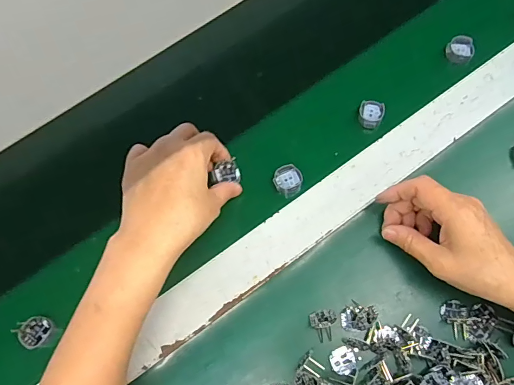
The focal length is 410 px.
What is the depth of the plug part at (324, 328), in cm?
36.8
